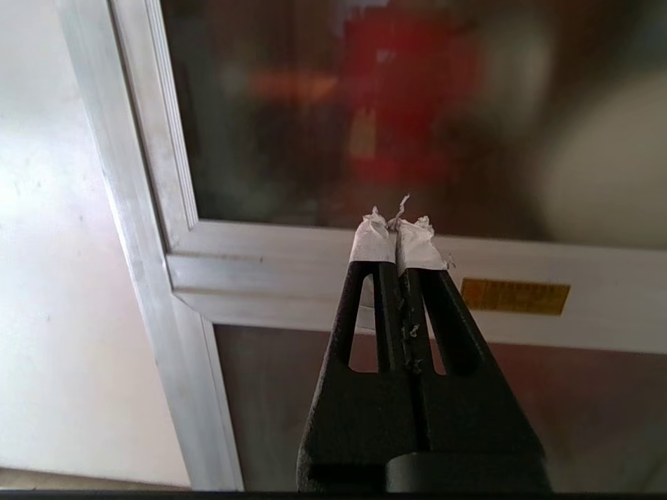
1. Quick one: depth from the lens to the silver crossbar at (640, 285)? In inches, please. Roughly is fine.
About 14 inches from the camera.
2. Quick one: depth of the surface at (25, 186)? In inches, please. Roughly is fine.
About 26 inches from the camera.
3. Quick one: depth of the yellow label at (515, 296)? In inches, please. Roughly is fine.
About 15 inches from the camera.
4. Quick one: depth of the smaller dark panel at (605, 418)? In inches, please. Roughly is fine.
About 18 inches from the camera.
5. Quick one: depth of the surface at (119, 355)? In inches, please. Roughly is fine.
About 32 inches from the camera.
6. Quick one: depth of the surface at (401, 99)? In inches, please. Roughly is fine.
About 13 inches from the camera.
